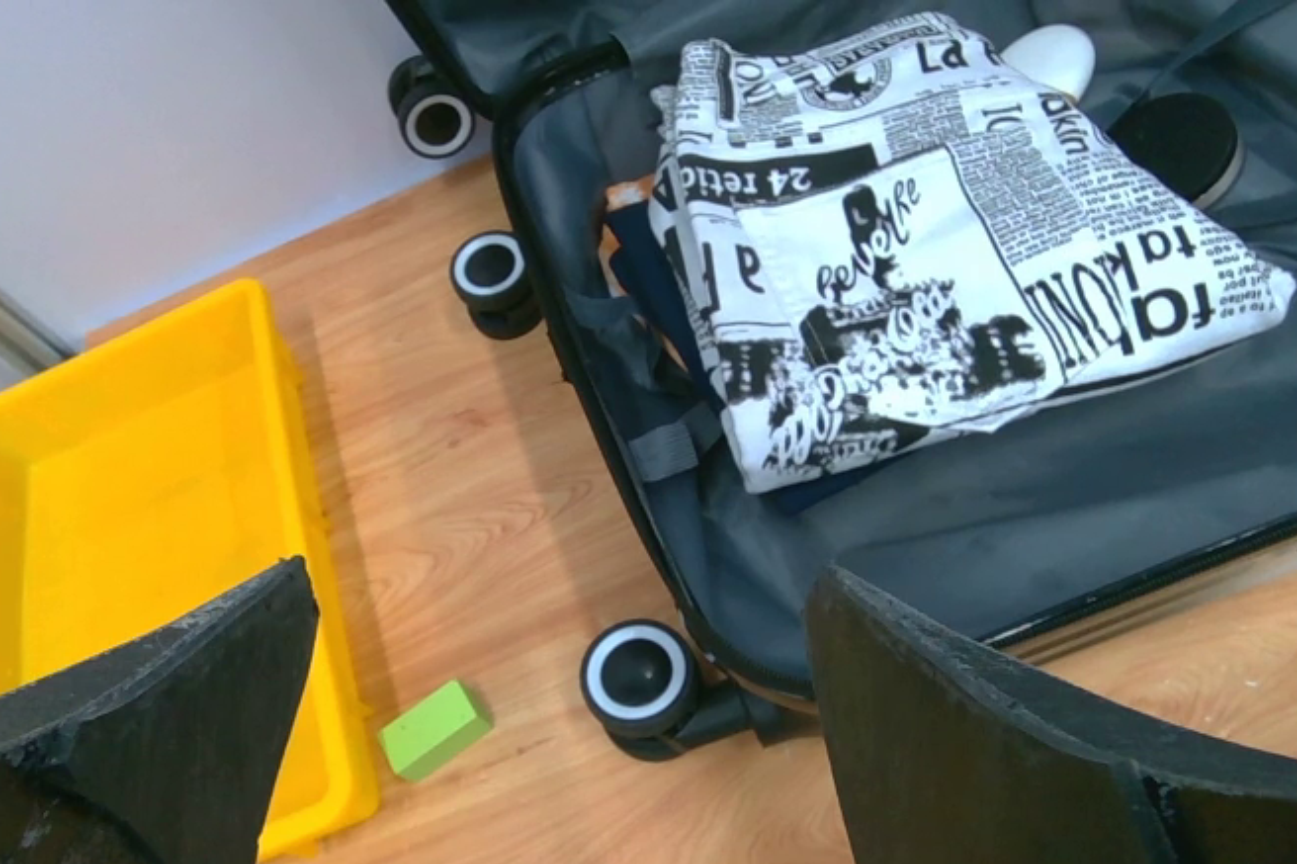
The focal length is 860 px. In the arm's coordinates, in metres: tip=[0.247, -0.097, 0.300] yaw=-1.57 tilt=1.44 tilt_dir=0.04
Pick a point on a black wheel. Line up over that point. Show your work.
Black wheel: pixel (637, 679)
Where the gripper would land: (742, 838)
Error right in the image ≈ -0.035 m
Error up in the image ≈ 0.060 m
Image right, in the arm's axes = (cos(yaw), sin(yaw)) = (cos(-1.57), sin(-1.57)) = (0.001, -1.000)
Image up, in the arm's axes = (-sin(yaw), cos(yaw)) = (1.000, 0.001)
Move = error right × image right + error up × image up = -0.035 × (0.001, -1.000) + 0.060 × (1.000, 0.001) = (0.060, 0.035) m
Target = tip + move = (0.247, -0.097) + (0.060, 0.035) = (0.307, -0.062) m
Length of the move = √(0.060² + 0.035²) = 0.069 m
Lined up before the move (within 0.02 m)? 0.069 ≥ 0.02, so no
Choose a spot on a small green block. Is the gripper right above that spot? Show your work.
Small green block: pixel (432, 726)
Where the gripper would land: (742, 838)
Error right in the image ≈ -0.145 m
Error up in the image ≈ 0.053 m
Image right, in the arm's axes = (cos(yaw), sin(yaw)) = (cos(-1.57), sin(-1.57)) = (0.001, -1.000)
Image up, in the arm's axes = (-sin(yaw), cos(yaw)) = (1.000, 0.001)
Move = error right × image right + error up × image up = -0.145 × (0.001, -1.000) + 0.053 × (1.000, 0.001) = (0.053, 0.145) m
Target = tip + move = (0.247, -0.097) + (0.053, 0.145) = (0.300, 0.048) m
Length of the move = √(0.053² + 0.145²) = 0.154 m
Lined up (within 0.02 m)? 0.154 ≥ 0.02, so no
